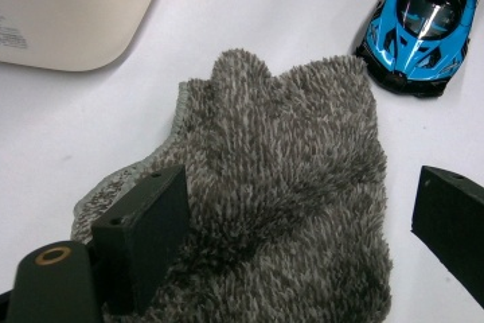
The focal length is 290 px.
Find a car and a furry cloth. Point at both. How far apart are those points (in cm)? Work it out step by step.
Car: at (413, 47), depth ~ 19.1 cm
Furry cloth: at (284, 260), depth ~ 12.1 cm
Gap across the image ~ 14.5 cm
Depth gap = 19.1 - 12.1 = 7.0 cm
Distance = sqrt(gap across the image**2 + depth gap**2) = sqrt(14.5**2 + 7.0**2) = 16.1 cm
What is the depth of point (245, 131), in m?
0.12
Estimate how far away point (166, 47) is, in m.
0.20
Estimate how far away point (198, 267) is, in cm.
11.0
